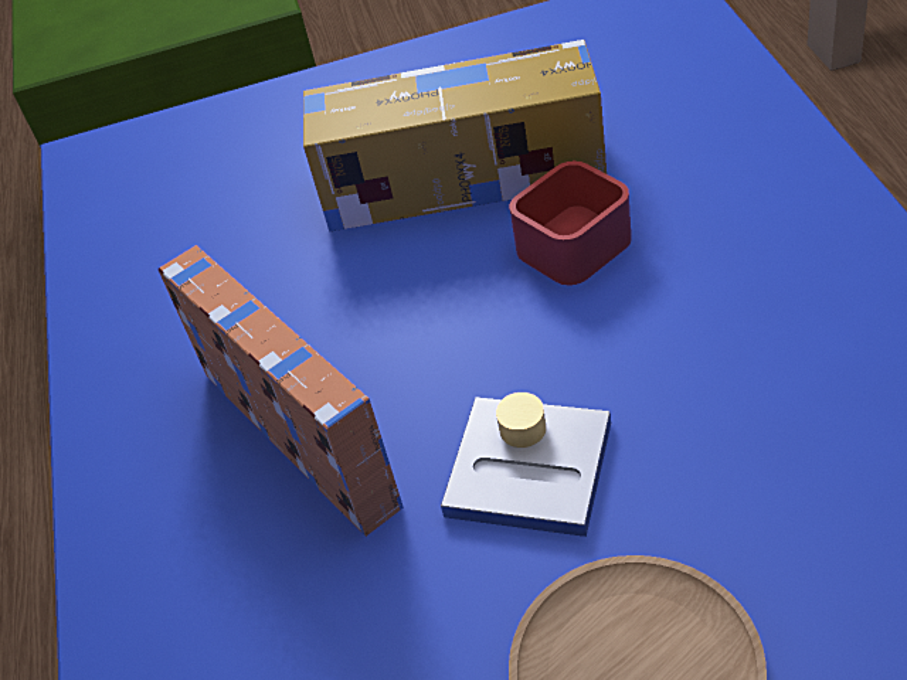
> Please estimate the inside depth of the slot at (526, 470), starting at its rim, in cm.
0.3
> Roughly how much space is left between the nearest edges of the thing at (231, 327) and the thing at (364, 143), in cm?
13.5
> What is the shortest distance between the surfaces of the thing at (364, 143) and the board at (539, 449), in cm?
20.5
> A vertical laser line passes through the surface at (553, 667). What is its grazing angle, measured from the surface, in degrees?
88
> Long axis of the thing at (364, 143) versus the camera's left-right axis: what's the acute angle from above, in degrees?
5
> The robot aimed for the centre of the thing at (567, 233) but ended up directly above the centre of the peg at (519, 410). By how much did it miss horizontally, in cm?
18.6
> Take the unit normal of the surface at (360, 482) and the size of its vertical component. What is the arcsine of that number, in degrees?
0
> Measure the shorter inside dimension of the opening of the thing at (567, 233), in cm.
5.8
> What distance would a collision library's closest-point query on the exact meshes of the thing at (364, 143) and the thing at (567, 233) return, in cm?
2.1
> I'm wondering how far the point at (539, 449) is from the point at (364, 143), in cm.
28.0
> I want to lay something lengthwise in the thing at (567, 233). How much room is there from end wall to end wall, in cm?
6.5
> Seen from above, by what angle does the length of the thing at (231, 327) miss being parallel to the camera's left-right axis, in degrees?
50
